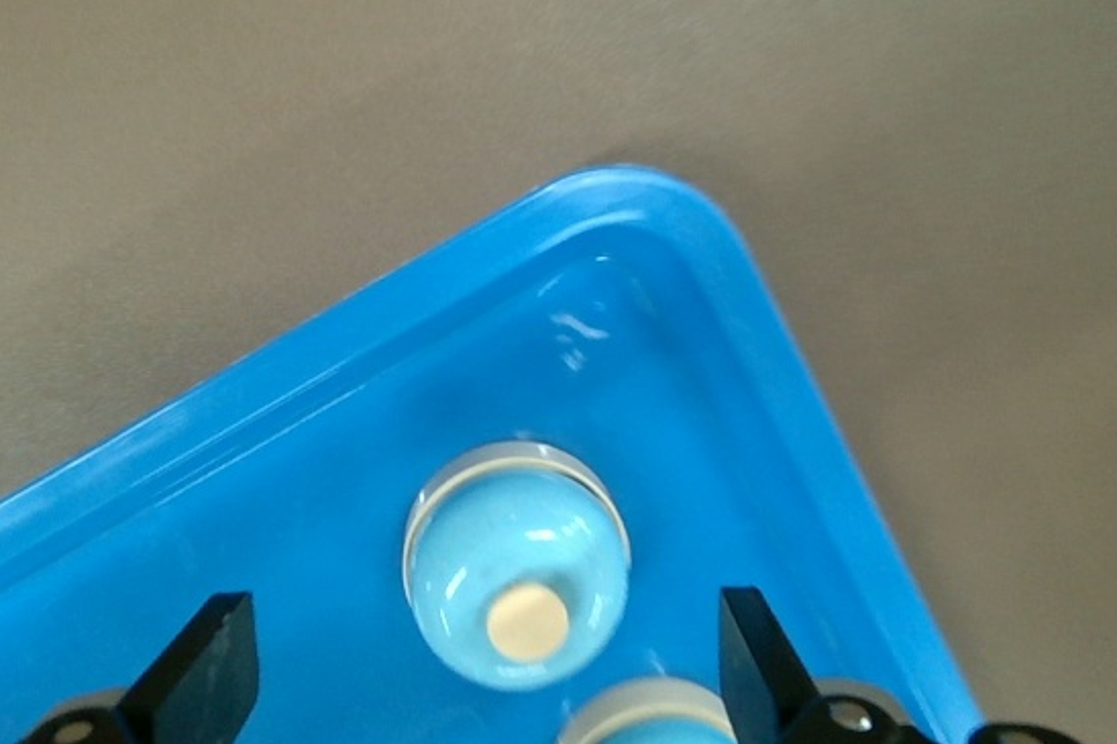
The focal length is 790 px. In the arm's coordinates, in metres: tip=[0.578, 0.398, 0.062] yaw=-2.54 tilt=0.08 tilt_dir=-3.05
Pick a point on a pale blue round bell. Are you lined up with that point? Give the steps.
Pale blue round bell: at (516, 565)
Where the gripper would land: (485, 541)
Gap right in the image: about 0.007 m
Gap up in the image: about -0.005 m
Image right, in the arm's axes = (cos(yaw), sin(yaw)) = (cos(-2.54), sin(-2.54)) = (-0.824, -0.566)
Image up, in the arm's axes = (-sin(yaw), cos(yaw)) = (0.566, -0.824)
Move = gap right * image right + gap up * image up = 0.007 * (-0.824, -0.566) + (-0.005) * (0.566, -0.824) = (-0.009, 0.000) m
Goal = tip + move = (0.578, 0.398) + (-0.009, 0.000) = (0.569, 0.398) m
Length of the move = sqrt((-0.009)^2 + 0.000^2) = 0.009 m
Lined up (within 0.02 m)? 0.009 < 0.02, so yes
